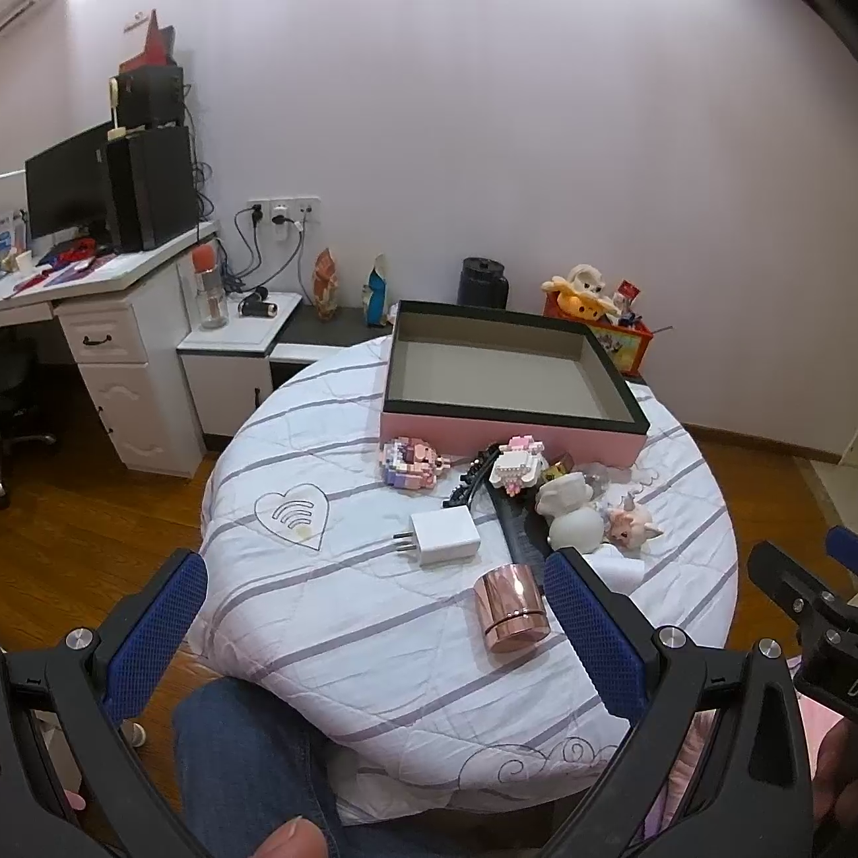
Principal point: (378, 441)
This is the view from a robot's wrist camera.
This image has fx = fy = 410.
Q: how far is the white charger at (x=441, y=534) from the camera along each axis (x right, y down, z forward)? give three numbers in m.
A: (0.055, 0.079, 0.311)
